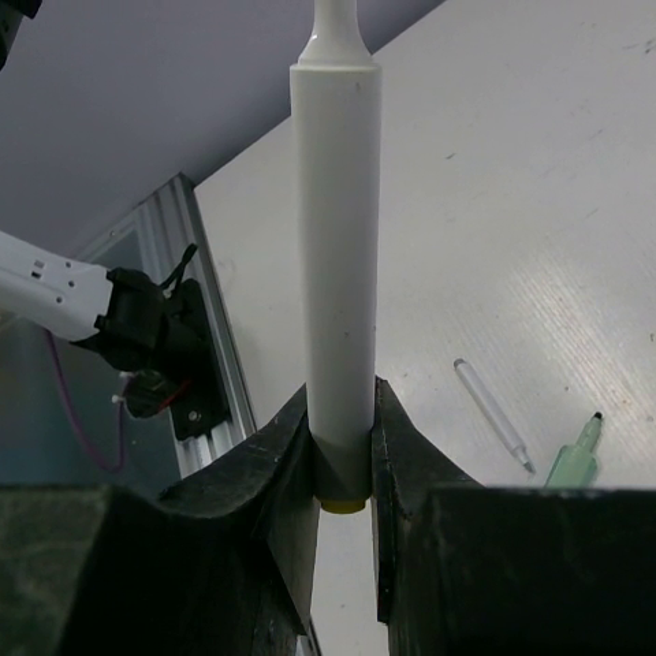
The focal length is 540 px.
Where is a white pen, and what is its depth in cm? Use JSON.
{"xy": [506, 431], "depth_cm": 43.7}
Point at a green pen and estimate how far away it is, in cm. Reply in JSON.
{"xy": [576, 468], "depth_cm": 39.7}
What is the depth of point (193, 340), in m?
0.595
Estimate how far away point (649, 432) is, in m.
0.394
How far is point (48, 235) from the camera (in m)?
0.783
